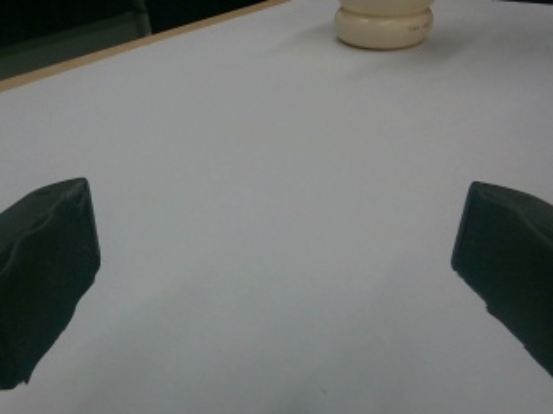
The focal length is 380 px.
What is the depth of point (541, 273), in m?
0.07
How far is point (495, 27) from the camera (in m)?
0.45
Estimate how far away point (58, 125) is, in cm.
31.1
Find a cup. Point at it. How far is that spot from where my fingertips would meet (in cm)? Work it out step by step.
Where the fingertips would meet: pixel (282, 218), depth ≈ 11.2 cm
Cup: pixel (384, 22), depth ≈ 38.4 cm
Ahead = object depth - fingertip depth = 38.4 - 11.2 = 27.2 cm
Right of the fingertips ≈ 12.8 cm
Down from the fingertips ≈ -19.4 cm
Straight-line distance = sqrt(ahead^2 + right^2 + down^2) = sqrt(27.2^2 + 12.8^2 + (-19.4)^2) = 35.8 cm
